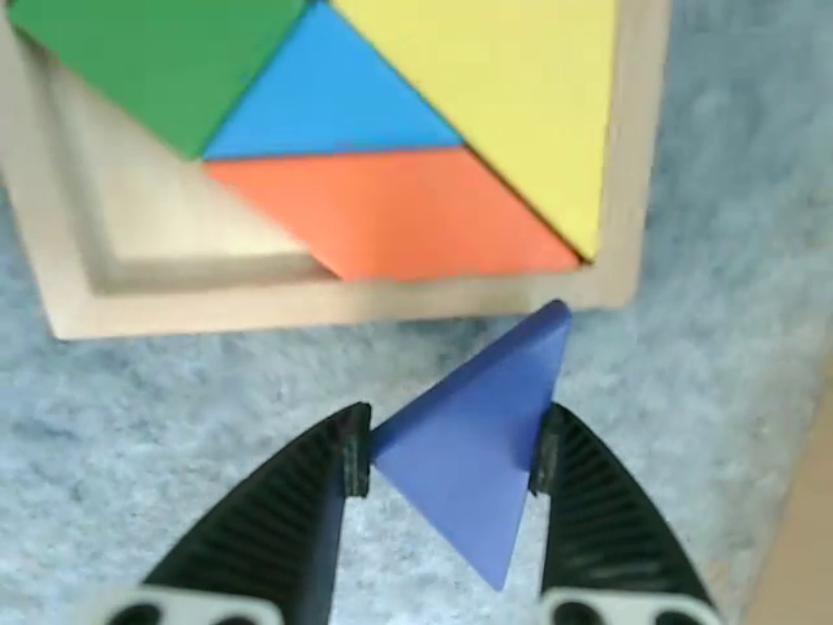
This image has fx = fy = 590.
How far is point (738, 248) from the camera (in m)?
0.138
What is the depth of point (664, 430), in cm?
16.0
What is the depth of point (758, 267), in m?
0.141
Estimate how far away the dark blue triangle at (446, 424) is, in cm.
11.7
